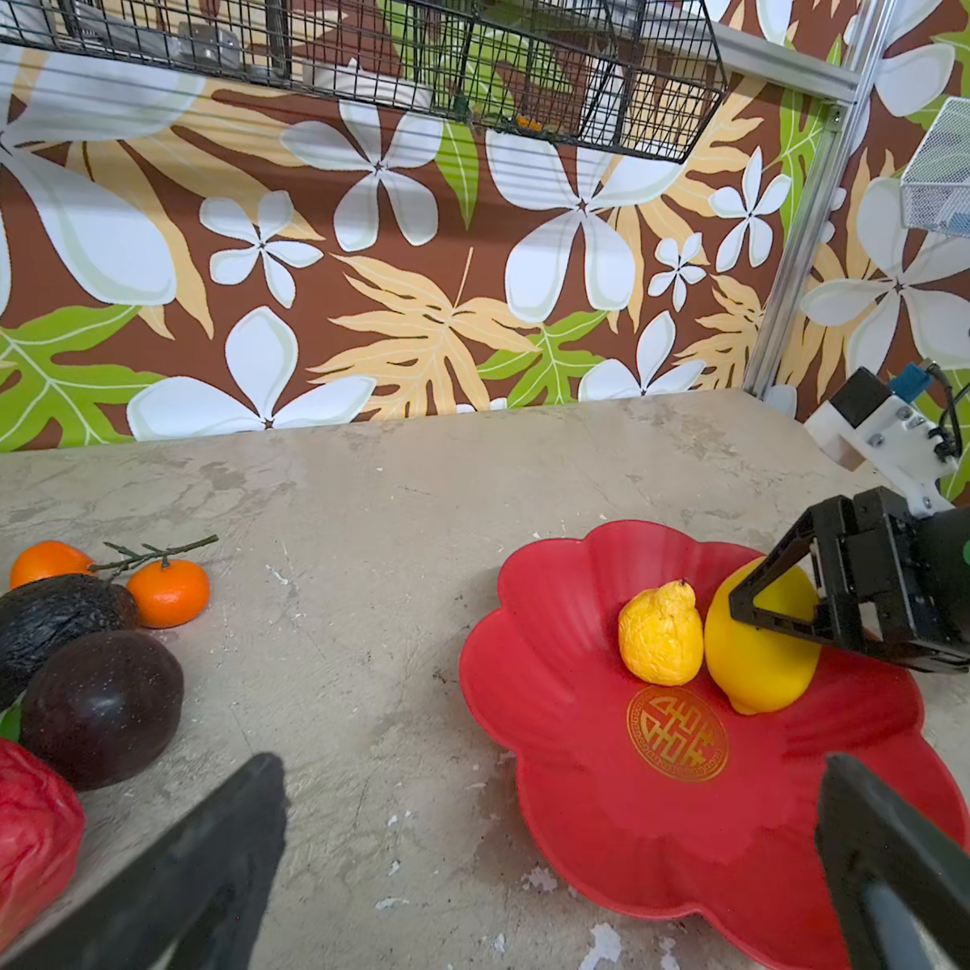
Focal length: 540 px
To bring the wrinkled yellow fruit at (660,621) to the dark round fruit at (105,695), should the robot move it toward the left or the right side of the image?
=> left
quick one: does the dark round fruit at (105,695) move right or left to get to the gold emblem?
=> right
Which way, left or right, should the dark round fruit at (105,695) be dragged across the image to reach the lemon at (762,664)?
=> right
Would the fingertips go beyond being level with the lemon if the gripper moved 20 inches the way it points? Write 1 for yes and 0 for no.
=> 1
